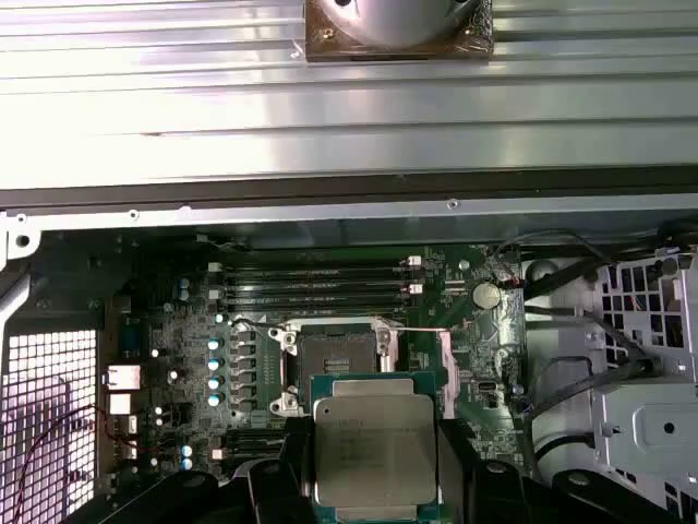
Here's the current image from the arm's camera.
Question: Not the pixel distance, the real one: how far is the spot at (599, 80) from the cpu @ (373, 448)?
Answer: 35.9 cm

Question: How far away from the viewer does the spot at (372, 224) sit?
Answer: 25.0 cm

Question: What's the depth to the cpu @ (373, 448)?
Answer: 15.6 cm

Question: From where this photo was taken, how far away is the spot at (281, 481)?
Answer: 9.5 cm

Question: What is the true 3D distance from the spot at (281, 481) to the spot at (372, 224)?
Answer: 17.4 cm

